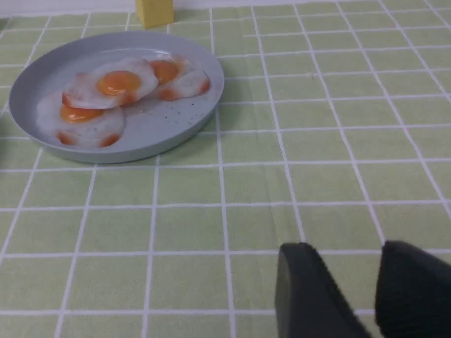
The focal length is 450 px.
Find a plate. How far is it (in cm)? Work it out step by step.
Pixel: (165, 122)
Edges: (9, 109), (223, 85)
Size in the image = sqrt((223 - 9)^2 + (109 - 85)^2) = 215 px
Real size: about 18.5 cm
Distance from the camera = focal length * real size / size in the image = 450 * 18.5 / 215 = 38.7 cm
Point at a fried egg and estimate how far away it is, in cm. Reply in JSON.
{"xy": [86, 129], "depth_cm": 36.6}
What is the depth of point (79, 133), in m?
0.36
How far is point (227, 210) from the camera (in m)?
0.30
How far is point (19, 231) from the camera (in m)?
0.30
